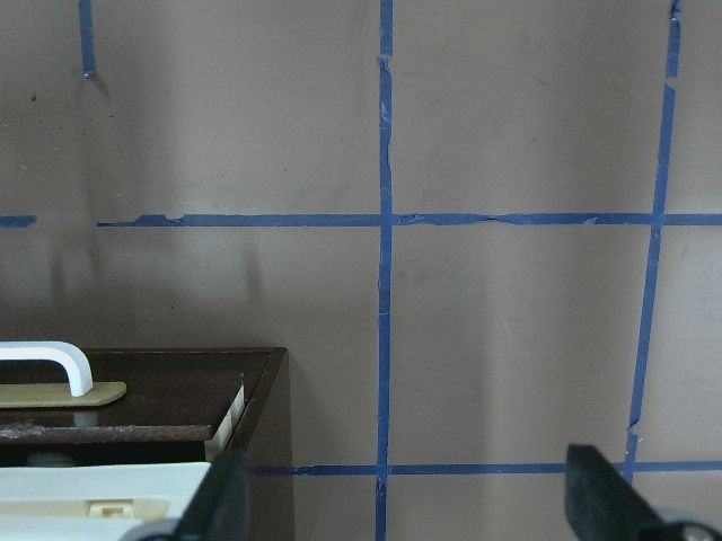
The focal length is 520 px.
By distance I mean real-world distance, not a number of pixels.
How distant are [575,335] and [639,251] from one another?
0.302ft

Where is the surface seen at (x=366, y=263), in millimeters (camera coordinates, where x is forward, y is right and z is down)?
(463, 2, -7)

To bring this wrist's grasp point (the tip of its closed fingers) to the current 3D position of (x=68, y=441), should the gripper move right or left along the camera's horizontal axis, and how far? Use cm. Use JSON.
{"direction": "left", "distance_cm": 17.9}

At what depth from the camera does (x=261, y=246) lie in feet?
1.506

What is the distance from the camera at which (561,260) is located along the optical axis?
465 millimetres

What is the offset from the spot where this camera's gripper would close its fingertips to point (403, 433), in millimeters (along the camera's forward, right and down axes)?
(334, 26, 96)

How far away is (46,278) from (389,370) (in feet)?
1.036

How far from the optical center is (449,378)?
1.590ft

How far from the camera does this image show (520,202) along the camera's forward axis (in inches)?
17.88

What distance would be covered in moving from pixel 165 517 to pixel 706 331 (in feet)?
1.560

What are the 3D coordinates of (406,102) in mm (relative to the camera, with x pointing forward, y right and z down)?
(437, 36, -141)

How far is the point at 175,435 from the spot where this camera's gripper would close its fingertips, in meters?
0.182

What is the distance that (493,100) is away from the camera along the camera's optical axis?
43.8cm

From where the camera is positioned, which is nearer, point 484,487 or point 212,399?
point 212,399

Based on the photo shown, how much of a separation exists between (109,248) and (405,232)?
0.258 meters

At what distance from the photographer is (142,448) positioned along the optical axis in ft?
0.982

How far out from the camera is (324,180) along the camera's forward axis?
1.472 feet

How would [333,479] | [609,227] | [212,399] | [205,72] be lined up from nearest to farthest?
[212,399]
[205,72]
[609,227]
[333,479]

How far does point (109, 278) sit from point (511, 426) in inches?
15.37

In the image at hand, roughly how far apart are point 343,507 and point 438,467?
10.0cm

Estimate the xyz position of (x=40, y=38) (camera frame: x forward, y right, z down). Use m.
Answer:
(0.424, -0.263, -0.189)

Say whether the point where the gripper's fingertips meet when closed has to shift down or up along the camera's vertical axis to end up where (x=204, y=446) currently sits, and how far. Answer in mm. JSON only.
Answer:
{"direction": "down", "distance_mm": 42}

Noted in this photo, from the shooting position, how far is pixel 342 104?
1.433 ft

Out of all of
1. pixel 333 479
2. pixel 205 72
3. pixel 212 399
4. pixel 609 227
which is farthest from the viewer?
pixel 333 479

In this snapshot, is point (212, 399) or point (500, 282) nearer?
point (212, 399)

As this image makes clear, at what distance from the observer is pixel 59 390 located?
1.145ft

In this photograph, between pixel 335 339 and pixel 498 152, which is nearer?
pixel 498 152
